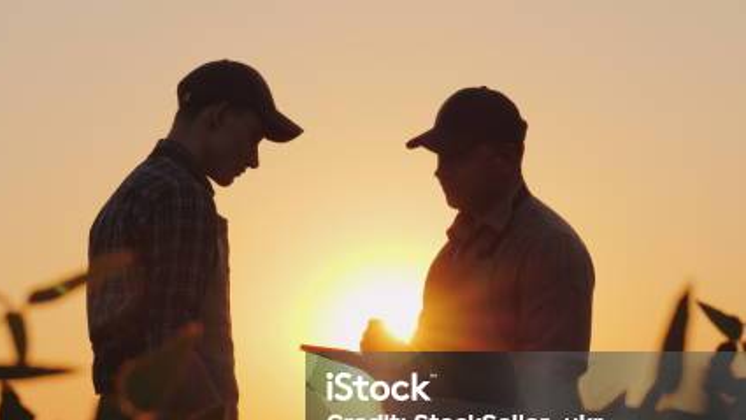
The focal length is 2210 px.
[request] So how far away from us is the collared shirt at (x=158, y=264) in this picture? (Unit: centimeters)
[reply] approx. 433.5 cm
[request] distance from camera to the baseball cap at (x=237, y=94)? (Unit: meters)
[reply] approx. 4.656 m
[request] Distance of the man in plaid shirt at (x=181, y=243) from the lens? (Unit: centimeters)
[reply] approx. 436.8 cm
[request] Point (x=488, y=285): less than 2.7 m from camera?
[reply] no
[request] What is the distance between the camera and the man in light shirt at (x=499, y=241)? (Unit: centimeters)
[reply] approx. 449.4 cm
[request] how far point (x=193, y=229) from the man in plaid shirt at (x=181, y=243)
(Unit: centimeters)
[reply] approx. 4.3 cm
